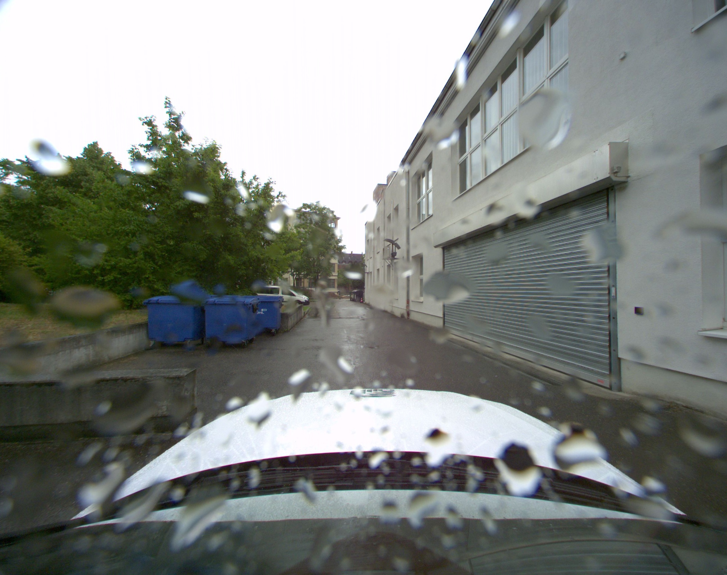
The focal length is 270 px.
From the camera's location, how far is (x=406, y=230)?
15.0m

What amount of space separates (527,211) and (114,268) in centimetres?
1401

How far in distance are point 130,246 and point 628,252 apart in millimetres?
13646

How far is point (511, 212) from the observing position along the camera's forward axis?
609cm

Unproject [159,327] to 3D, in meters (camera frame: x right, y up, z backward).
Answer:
(-5.23, -1.03, -6.80)

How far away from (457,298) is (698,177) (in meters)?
6.47

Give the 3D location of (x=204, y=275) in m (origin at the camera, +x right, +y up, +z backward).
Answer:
(-7.40, 0.46, -12.25)

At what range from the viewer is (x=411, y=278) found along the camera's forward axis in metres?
14.5

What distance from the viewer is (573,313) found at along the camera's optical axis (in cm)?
498

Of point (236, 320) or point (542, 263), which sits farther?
point (236, 320)

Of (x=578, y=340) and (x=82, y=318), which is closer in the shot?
(x=578, y=340)

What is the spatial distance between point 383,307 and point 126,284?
14.5m

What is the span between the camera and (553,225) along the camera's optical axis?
17.8ft

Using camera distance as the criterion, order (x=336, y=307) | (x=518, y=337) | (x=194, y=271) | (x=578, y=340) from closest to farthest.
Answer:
(x=578, y=340), (x=518, y=337), (x=194, y=271), (x=336, y=307)

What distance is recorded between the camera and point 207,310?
23.1 feet

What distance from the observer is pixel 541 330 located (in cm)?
575

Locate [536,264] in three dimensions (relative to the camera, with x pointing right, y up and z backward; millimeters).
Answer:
(3608, 445, -5844)

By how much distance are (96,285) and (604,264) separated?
14552 millimetres

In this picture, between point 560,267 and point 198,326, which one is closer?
point 560,267

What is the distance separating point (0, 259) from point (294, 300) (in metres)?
15.5

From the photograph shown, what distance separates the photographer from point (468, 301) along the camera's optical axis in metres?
8.68

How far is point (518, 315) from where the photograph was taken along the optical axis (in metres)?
6.38

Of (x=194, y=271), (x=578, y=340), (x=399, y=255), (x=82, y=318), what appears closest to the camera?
(x=578, y=340)
